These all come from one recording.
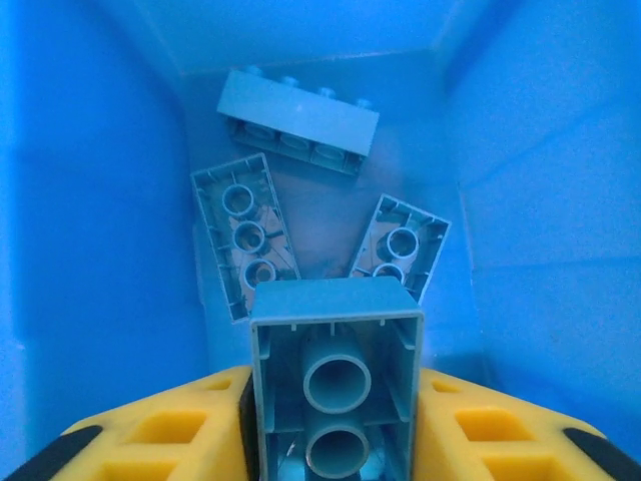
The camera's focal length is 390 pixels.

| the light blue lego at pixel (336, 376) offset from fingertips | 1 millimetre right, 13 millimetres up and 9 millimetres back |
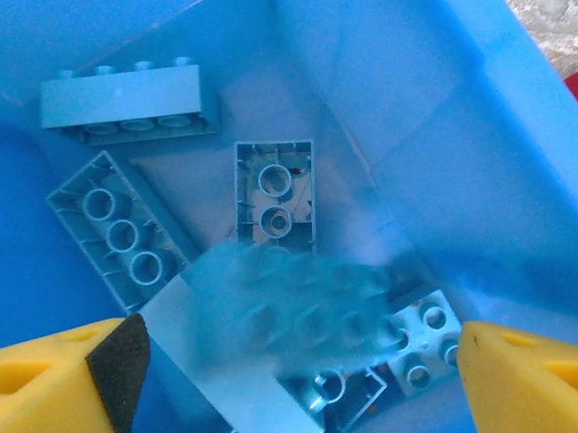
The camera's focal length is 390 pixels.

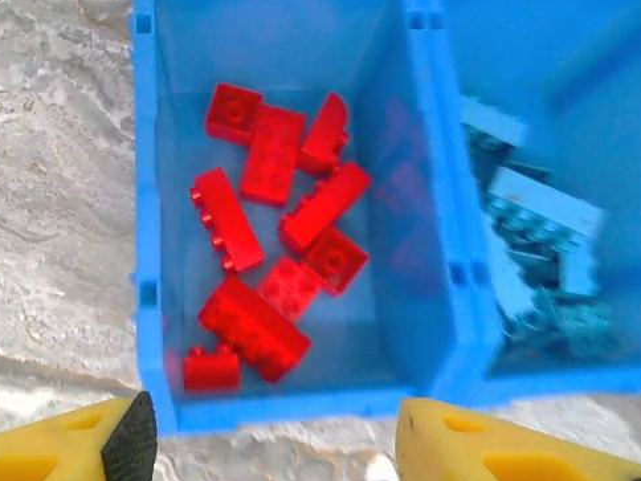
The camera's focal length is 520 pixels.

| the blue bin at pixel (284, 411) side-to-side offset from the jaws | 8 millimetres right |
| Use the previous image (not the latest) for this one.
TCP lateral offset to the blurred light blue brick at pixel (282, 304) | 5 millimetres left |
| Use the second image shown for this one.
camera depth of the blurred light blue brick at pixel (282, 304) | 114 millimetres |
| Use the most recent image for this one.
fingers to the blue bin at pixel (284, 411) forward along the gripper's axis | 136 millimetres |
